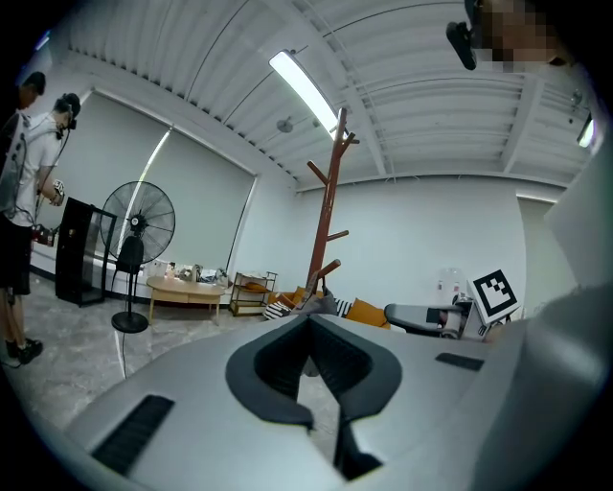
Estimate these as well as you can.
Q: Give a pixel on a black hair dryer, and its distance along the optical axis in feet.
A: I can't find the black hair dryer in this picture.
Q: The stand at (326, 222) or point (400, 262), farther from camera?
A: Point (400, 262)
